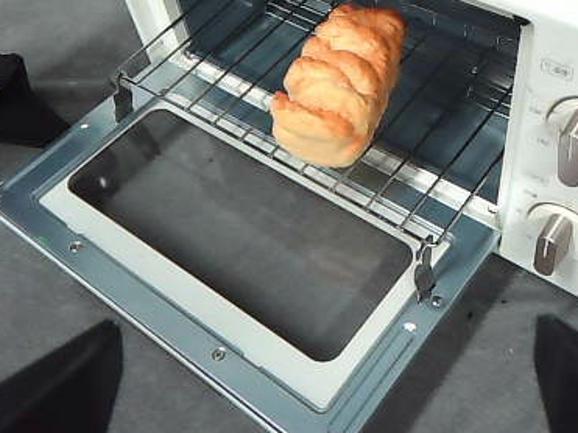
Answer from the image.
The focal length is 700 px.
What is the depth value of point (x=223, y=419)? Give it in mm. Its depth is about 410 mm.
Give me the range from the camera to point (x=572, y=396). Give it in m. I'd say 0.104 m.
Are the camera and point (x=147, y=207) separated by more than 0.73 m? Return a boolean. False
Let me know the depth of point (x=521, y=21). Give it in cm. Roughly 27.8 cm from the viewpoint.
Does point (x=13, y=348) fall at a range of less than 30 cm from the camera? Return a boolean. False
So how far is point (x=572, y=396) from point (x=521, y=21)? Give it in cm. ~21.0 cm
